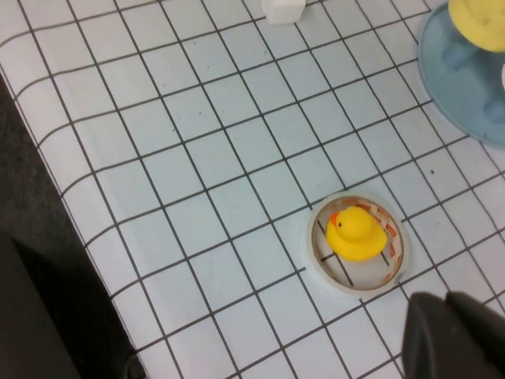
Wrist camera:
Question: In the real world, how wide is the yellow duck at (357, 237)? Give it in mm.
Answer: 43 millimeters

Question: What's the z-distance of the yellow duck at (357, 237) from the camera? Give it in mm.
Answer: 388 millimeters

